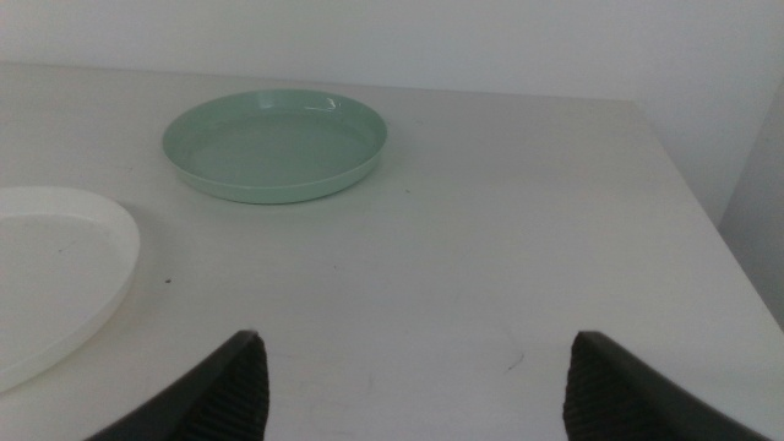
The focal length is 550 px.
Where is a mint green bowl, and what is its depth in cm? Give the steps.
Position in the image: (276, 145)
Opposite edges: (162, 146), (384, 146)
Size in pixels = 384 - 162 = 222 px
True size: about 17.8 cm
Depth = focal length * true size / size in pixels = 550 * 17.8 / 222 = 44.1 cm
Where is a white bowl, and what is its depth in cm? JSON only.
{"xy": [50, 276], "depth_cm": 33.8}
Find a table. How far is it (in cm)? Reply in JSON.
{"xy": [515, 245], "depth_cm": 38.4}
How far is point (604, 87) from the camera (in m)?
0.60
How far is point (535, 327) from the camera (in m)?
0.32
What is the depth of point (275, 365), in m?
0.29
